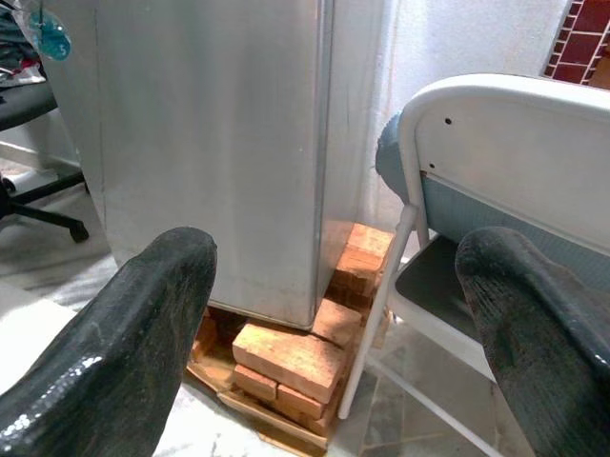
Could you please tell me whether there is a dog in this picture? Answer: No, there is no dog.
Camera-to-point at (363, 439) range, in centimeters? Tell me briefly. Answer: Approximately 77.0 cm.
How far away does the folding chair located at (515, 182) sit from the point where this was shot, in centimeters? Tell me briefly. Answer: About 39.7 cm from the camera.
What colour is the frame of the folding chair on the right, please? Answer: The frame of the folding chair is white.
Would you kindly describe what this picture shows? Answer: Two dark gripper fingers frame a view of a tall grey metal cabinet-like object raised on bricks, with a white folding chair to its right and part of a wheeled chair in the background on the left.
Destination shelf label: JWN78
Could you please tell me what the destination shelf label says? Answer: The destination shelf label says JWN78.
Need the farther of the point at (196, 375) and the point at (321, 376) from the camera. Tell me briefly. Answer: Farther: the point at (196, 375)
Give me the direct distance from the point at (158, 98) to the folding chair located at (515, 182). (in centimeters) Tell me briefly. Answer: Estimated: 45.6 cm.
